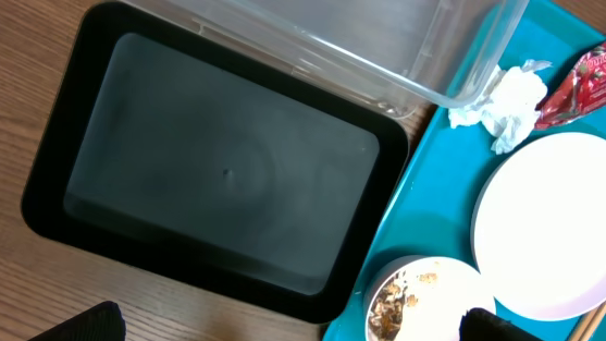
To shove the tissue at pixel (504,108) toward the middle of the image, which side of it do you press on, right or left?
right
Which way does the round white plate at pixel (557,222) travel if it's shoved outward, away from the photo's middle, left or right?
right
